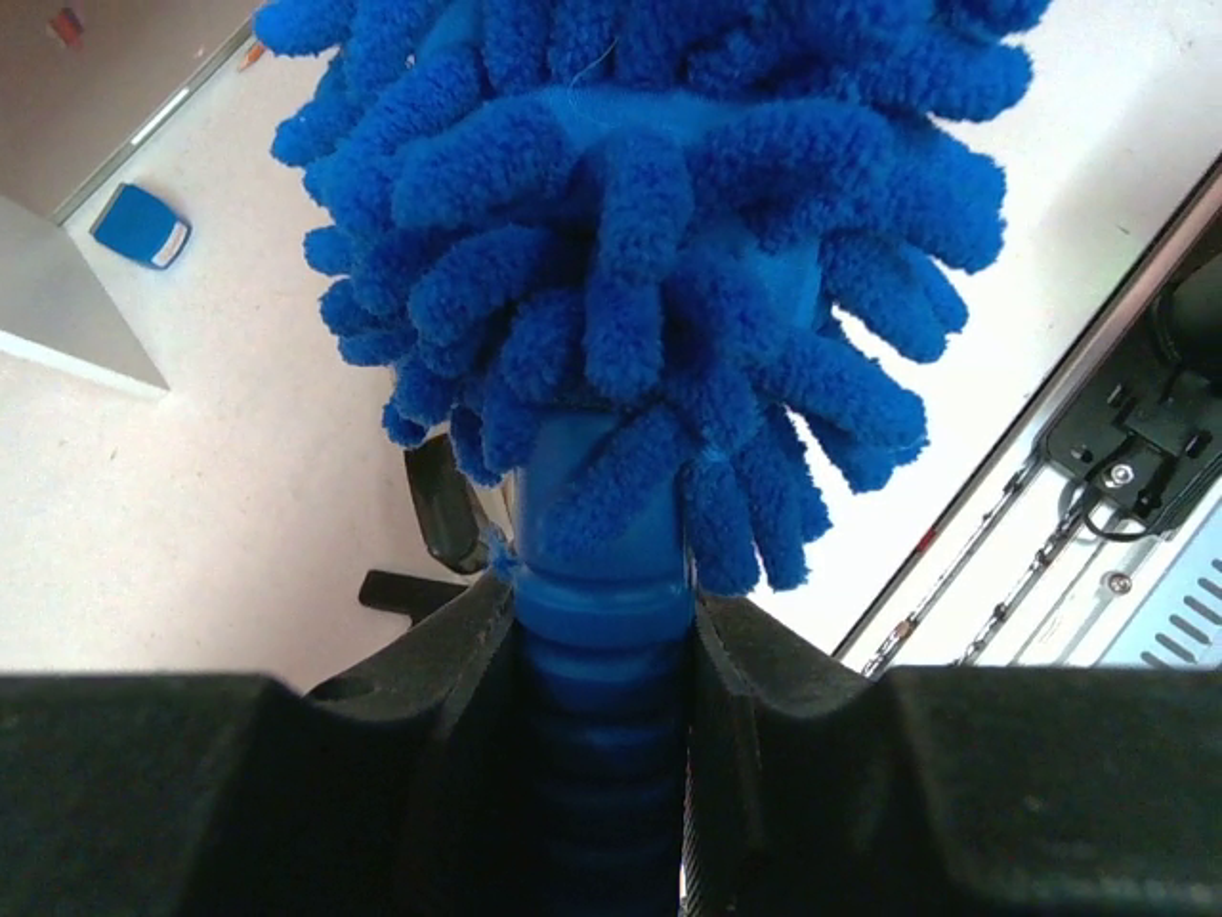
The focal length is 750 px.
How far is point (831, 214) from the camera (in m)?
0.086
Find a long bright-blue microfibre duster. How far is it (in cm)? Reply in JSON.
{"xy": [608, 211], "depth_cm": 8.2}
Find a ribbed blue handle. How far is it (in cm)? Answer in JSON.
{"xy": [604, 616], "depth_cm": 10.0}
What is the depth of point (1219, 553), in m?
0.347
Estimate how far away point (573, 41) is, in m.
0.084
